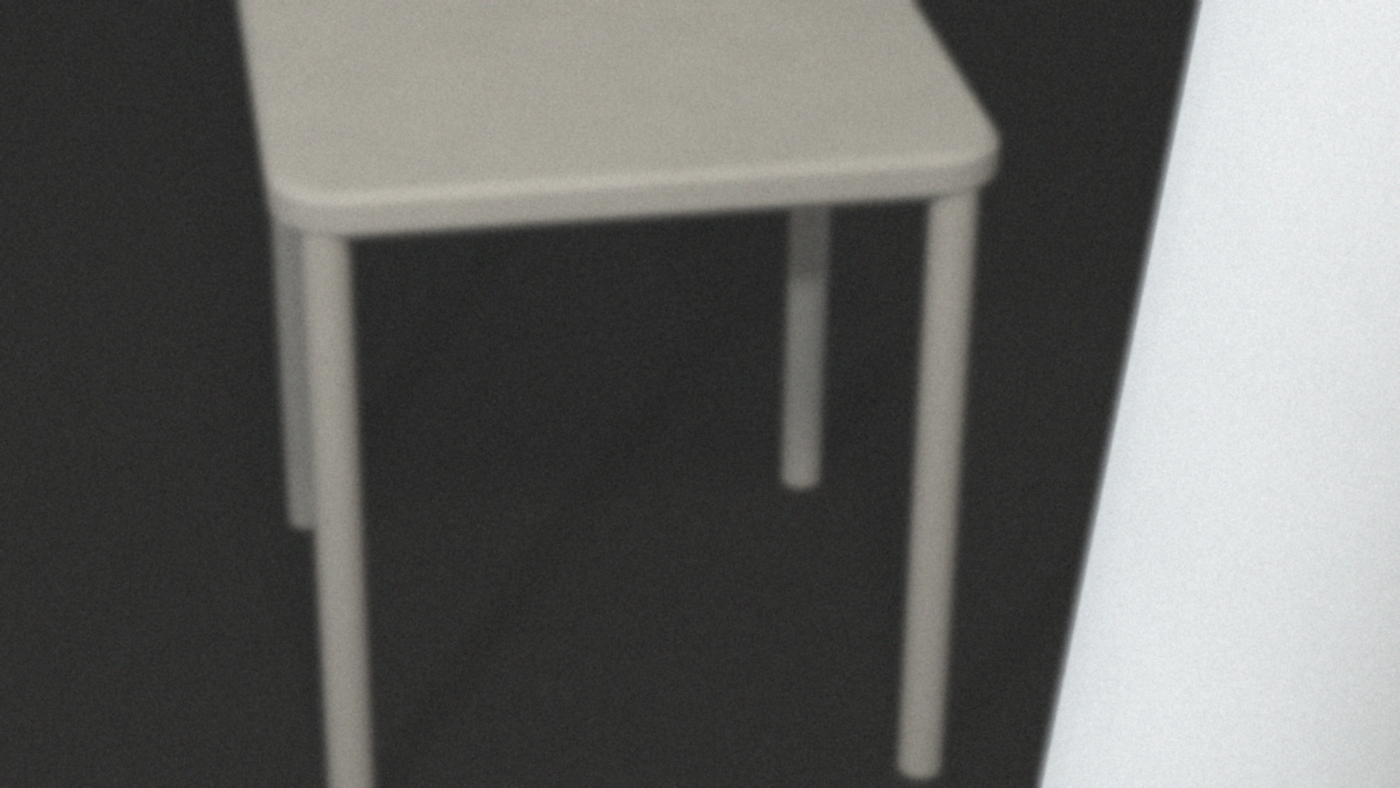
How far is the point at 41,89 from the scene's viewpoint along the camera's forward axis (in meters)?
3.054

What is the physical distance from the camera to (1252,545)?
30.4cm

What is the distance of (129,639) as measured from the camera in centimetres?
222.9

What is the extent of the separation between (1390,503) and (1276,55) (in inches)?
1.72

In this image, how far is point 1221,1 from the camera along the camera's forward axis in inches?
11.53

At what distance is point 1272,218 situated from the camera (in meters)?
0.288

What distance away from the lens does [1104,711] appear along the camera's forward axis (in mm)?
330

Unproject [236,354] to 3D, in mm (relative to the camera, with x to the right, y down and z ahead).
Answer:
(-383, -33, 2596)

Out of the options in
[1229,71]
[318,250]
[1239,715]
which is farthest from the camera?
[318,250]

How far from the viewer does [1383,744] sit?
30.8 cm

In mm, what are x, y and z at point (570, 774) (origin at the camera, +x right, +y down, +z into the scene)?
(-86, 254, 2097)

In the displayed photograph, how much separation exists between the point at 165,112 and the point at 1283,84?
2797mm

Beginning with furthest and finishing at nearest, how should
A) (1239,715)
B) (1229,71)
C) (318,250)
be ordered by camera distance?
(318,250)
(1239,715)
(1229,71)

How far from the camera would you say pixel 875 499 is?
241.1cm

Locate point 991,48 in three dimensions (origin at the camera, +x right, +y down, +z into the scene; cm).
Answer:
(29.5, -34.9, 317.8)

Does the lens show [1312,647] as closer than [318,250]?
Yes

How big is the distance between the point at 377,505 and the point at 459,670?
232 millimetres

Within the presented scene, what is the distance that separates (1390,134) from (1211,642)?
6.0cm

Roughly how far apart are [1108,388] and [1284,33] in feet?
7.559

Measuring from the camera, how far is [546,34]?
2.020 m

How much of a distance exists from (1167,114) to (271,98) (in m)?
1.330
